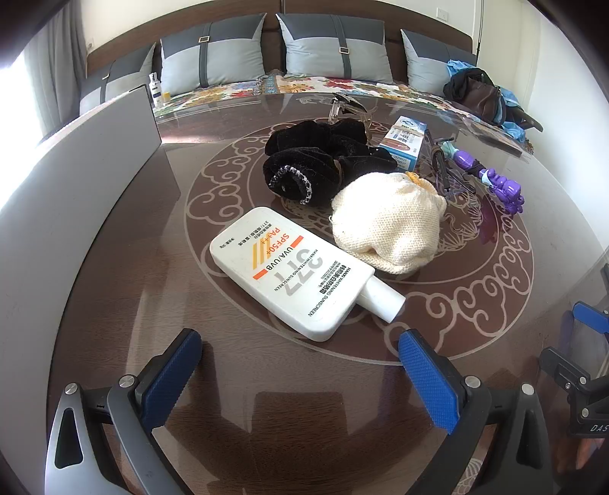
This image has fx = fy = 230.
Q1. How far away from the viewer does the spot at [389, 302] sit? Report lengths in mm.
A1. 108

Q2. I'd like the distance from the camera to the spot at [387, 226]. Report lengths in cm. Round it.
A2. 11

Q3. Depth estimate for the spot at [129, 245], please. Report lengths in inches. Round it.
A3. 6

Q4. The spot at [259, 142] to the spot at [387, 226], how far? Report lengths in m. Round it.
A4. 0.20

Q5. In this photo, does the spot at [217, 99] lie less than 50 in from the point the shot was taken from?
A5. Yes.

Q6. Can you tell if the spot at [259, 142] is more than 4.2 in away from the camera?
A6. Yes.

